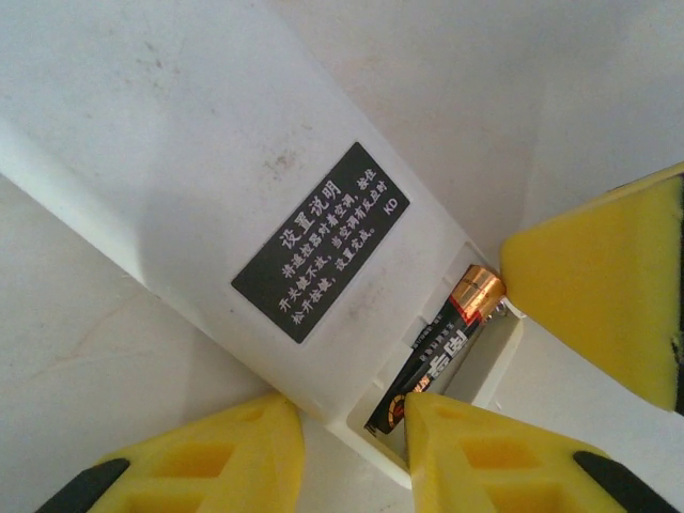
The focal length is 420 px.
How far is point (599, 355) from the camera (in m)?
0.071
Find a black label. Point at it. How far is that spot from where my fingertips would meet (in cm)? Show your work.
Where the fingertips would meet: at (349, 412), depth ≈ 9.4 cm
Black label: at (293, 280), depth ≈ 7.6 cm
Forward = object depth − fingertip depth = 7.6 − 9.4 = -1.8 cm
Right of the fingertips ≈ -1.0 cm
Down from the fingertips ≈ -3.0 cm
Distance = √(forward² + right² + down²) = √((-1.8)² + (-1.0)² + (-3.0)²) = 3.6 cm
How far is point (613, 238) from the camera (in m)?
0.066
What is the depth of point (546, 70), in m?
0.135
